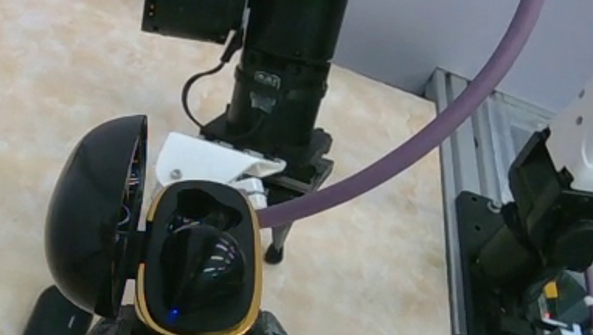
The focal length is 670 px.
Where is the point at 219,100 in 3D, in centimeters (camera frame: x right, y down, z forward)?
(-7.8, -6.6, 67.0)

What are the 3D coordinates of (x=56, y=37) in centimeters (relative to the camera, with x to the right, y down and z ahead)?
(-23.4, -12.7, 64.2)

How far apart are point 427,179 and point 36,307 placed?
1.413 ft

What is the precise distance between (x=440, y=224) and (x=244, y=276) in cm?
57.6

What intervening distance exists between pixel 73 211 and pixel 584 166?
18.56 inches

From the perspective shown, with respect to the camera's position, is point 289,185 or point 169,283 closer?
point 169,283

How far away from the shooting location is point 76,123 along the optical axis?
57.5cm

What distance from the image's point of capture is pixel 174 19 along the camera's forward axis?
391 mm

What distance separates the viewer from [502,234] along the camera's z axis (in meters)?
0.610

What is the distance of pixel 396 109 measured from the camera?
0.782 m

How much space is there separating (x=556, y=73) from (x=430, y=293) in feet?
1.278

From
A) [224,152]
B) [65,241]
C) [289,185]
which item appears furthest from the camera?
[289,185]

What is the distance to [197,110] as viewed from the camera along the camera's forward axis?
648mm

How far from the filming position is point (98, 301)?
107 mm

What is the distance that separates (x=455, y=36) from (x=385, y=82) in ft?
0.321

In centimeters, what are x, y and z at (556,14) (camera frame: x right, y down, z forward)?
(28.2, -16.6, 81.6)

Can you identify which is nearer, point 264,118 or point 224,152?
point 224,152

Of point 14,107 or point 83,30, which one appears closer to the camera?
point 14,107

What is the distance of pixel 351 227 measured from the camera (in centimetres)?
62.2

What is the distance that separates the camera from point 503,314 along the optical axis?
0.601 meters

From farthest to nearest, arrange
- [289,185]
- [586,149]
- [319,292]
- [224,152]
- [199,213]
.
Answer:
[319,292], [586,149], [289,185], [224,152], [199,213]

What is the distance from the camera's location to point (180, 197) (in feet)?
0.423

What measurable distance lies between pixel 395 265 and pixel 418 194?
10.6cm
